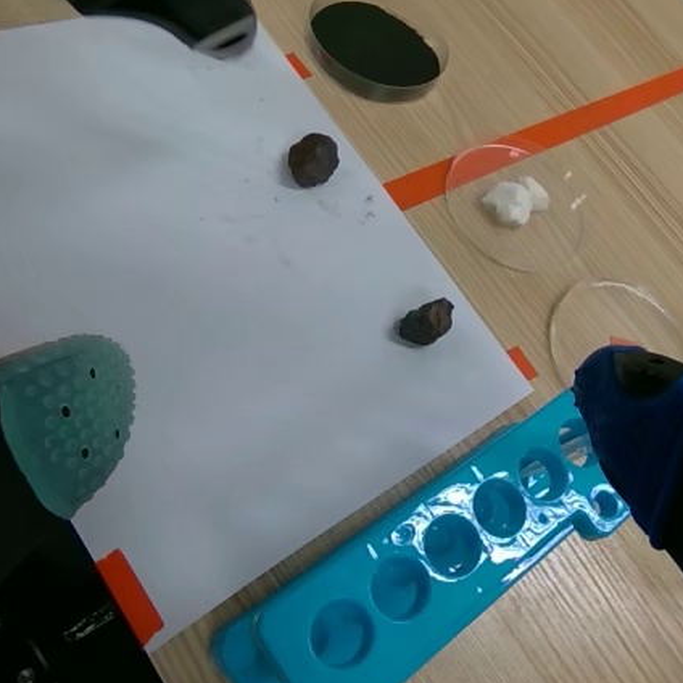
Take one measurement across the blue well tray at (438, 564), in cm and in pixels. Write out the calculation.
Actual span ≈ 5.1 cm
Edges: (383, 517), (461, 627)
Apparent span = √((461 - 383)² + (627 - 517)²) = 135 px
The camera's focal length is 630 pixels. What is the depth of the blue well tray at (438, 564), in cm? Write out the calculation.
Distance from the camera = focal length × actual span / apparent span = 630 × 5.1 / 135 = 23.8 cm
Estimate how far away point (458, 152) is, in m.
0.384
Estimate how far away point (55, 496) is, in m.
0.095
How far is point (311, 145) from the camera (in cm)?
32.5
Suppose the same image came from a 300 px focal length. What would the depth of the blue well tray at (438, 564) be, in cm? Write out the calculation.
Distance from the camera = focal length × actual span / apparent span = 300 × 5.1 / 135 = 11.3 cm
